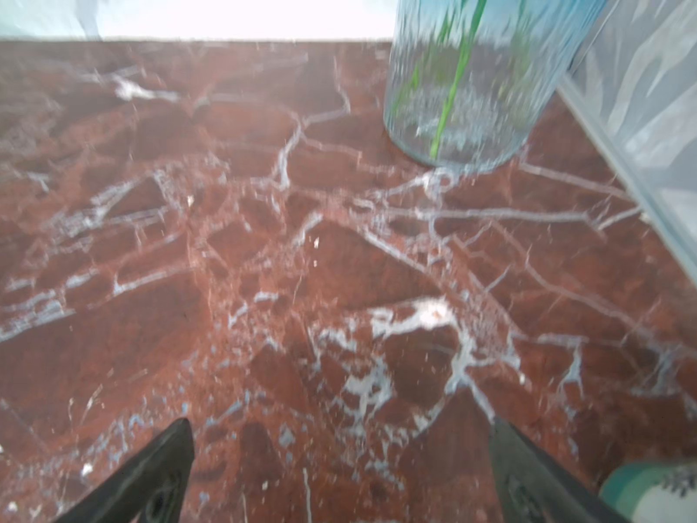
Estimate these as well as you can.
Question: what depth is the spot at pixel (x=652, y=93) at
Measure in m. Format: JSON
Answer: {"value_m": 0.312}

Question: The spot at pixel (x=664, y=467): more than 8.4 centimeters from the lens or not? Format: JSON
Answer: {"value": true}

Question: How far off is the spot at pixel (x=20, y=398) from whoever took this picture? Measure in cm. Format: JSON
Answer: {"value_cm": 14.5}

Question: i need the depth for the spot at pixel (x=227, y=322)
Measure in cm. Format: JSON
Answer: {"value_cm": 17.2}

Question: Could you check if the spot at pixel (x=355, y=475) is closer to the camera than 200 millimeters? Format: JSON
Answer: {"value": true}

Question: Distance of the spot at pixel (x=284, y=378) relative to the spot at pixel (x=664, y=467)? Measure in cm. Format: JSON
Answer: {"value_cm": 17.3}

